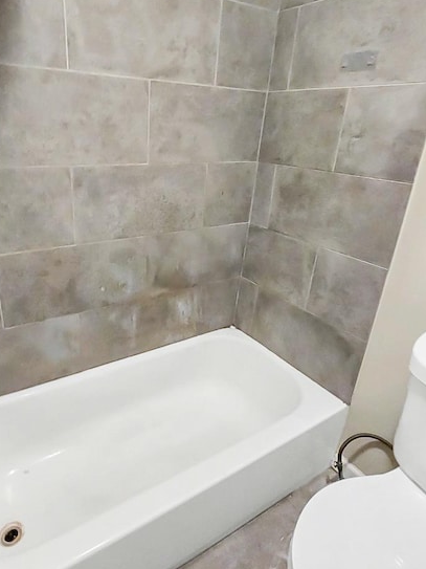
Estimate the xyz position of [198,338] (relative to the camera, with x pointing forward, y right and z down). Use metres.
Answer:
(1.88, -0.09, 0.27)

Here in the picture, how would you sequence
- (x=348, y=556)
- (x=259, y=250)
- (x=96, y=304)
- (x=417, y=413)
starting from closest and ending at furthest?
(x=348, y=556) → (x=417, y=413) → (x=96, y=304) → (x=259, y=250)

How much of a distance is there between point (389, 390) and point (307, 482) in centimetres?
53

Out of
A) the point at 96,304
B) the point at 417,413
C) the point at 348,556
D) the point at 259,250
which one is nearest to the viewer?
the point at 348,556

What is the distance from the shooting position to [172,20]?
121cm

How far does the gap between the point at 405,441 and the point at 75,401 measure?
3.96 ft

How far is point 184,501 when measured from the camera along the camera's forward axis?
1088mm

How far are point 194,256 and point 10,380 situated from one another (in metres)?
0.92

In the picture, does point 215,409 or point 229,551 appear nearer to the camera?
point 229,551

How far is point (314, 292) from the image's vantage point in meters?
1.58

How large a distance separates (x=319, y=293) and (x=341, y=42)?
3.07 feet

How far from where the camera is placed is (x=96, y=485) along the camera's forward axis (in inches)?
55.0

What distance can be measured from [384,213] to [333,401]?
78 cm

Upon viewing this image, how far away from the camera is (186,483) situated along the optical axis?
1.13 metres

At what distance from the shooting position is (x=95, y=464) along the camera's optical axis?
147cm

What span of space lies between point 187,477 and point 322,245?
980 millimetres

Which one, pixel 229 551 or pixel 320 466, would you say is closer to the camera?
pixel 229 551

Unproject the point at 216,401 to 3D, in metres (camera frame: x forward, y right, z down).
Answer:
(1.87, 0.00, 0.59)

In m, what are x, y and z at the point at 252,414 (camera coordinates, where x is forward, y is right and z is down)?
(1.81, 0.18, 0.62)

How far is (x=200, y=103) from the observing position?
4.56ft

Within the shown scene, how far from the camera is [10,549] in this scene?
45.4 inches

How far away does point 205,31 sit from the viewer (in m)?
1.30

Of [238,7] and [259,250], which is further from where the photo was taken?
[259,250]
